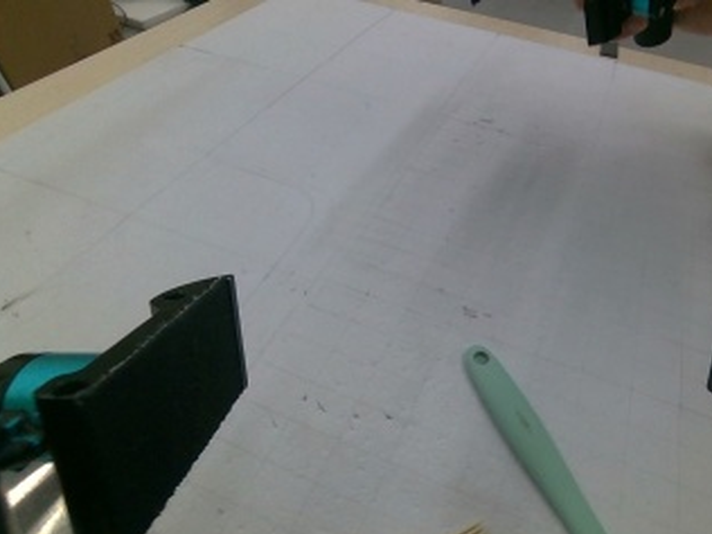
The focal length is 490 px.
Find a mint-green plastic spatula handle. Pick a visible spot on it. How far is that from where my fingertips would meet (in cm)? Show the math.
Where the fingertips would meet: at (470, 301), depth ≈ 11.4 cm
Mint-green plastic spatula handle: at (512, 413), depth ≈ 22.2 cm
Ahead = object depth - fingertip depth = 22.2 - 11.4 = 10.8 cm
Right of the fingertips ≈ 2.9 cm
Down from the fingertips ≈ 5.8 cm
Total distance = √(ahead² + right² + down²) = √(10.8² + 2.9² + 5.8²) = 12.6 cm
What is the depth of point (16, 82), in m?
1.41
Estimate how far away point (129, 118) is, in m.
0.36
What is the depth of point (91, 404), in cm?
5.8
